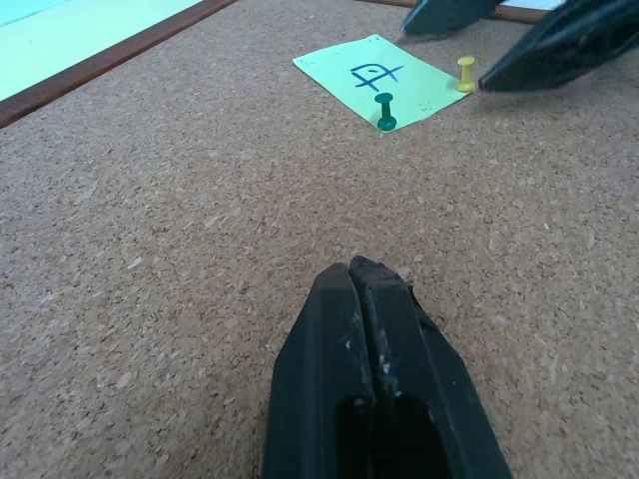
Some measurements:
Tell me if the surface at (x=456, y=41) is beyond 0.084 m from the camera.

yep

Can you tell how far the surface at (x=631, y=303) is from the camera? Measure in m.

0.098 m

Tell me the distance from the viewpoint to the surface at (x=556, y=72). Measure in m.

0.145 m

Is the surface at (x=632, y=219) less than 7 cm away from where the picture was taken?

nope

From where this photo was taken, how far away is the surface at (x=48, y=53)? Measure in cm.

24.3 cm

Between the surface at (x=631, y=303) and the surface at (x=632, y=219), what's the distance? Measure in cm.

3.4 cm

